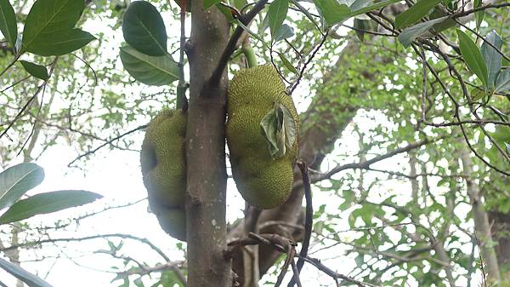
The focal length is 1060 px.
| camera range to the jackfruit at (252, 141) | 253 centimeters |
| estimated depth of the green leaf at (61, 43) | 219 centimeters |
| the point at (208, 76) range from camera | 251 centimeters |
